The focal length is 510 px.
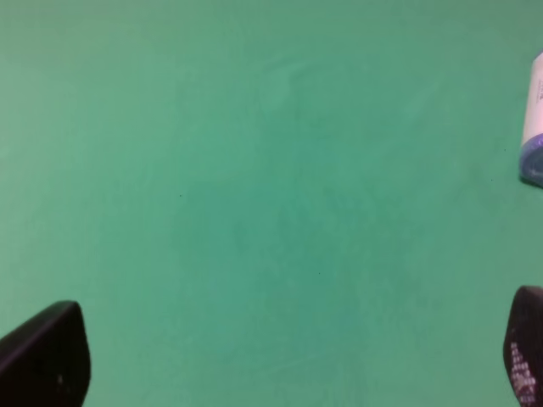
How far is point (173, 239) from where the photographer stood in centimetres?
38.2

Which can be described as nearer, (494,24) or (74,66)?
(74,66)

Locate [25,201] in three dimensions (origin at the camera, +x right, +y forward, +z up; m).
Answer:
(-0.186, 0.394, -0.001)

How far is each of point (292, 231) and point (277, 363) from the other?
9.8 cm

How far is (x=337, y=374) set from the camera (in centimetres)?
33.9

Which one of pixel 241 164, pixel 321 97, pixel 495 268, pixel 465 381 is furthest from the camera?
pixel 321 97

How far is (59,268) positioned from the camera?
368 mm

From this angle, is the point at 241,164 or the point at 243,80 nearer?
the point at 241,164

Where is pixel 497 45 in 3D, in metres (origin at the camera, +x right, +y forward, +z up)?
(0.216, 0.496, 0.148)

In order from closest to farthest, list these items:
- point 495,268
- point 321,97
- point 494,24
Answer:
point 495,268, point 321,97, point 494,24

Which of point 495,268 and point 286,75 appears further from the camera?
point 286,75

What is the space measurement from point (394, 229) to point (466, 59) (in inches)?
7.83

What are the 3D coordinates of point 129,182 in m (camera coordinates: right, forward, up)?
(-0.111, 0.405, 0.014)

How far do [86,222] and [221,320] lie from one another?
128mm

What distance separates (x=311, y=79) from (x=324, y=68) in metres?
0.02

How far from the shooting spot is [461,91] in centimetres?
46.6

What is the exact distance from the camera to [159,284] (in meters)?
0.36

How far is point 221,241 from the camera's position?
0.38 m

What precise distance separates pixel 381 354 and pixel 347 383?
30mm

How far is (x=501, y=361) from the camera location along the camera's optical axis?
34.7 centimetres

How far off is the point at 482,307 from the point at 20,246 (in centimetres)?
33.1

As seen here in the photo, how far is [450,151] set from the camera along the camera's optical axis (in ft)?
1.42

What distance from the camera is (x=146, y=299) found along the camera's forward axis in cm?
35.9
